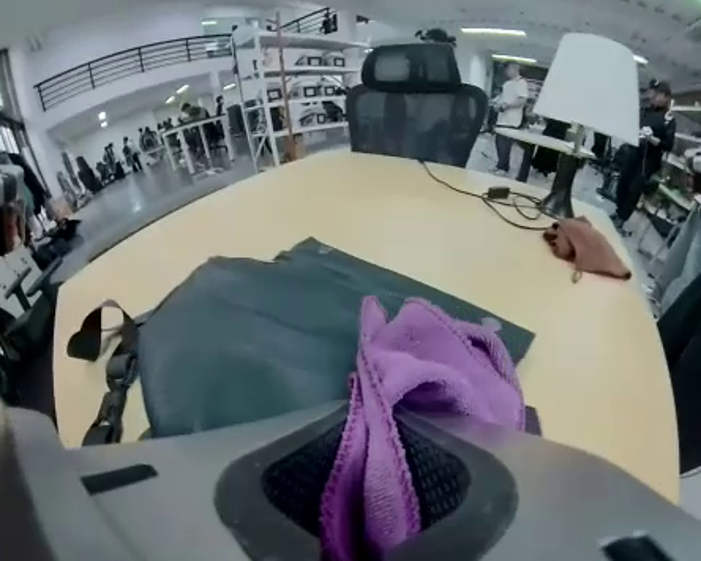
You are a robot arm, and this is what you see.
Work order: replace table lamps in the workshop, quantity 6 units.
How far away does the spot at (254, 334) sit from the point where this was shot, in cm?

That's 15.6cm.

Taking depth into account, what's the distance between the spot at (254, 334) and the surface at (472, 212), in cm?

It's about 43.1cm.

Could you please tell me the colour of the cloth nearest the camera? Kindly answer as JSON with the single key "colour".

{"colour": "purple"}

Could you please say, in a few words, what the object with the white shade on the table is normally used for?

Lighting up a room or desk

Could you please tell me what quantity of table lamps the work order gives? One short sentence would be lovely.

The work order gives a quantity of 6 units.

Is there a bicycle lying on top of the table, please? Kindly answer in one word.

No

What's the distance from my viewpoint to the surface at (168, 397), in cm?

It's 11.0cm away.

